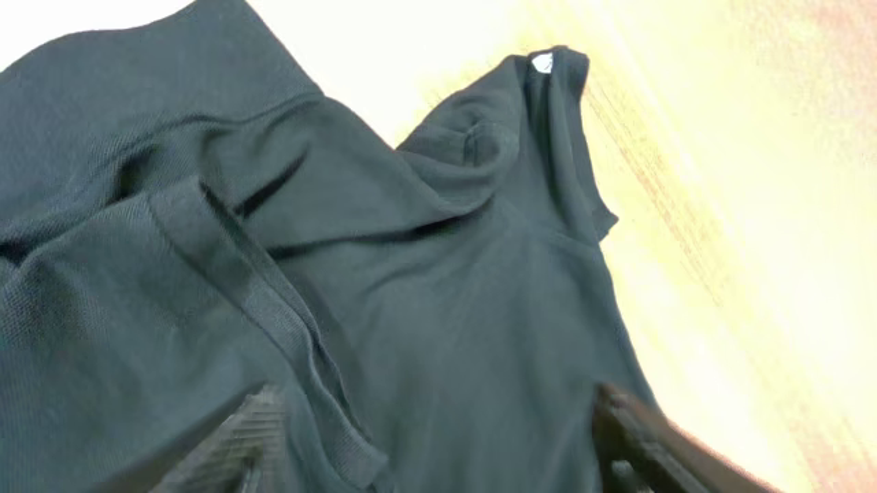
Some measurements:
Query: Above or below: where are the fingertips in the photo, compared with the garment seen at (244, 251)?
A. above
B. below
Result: B
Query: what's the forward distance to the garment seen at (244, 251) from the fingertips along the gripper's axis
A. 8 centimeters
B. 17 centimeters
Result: A
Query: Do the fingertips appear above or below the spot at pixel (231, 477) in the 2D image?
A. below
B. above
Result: B
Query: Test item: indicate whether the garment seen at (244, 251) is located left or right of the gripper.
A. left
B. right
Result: A
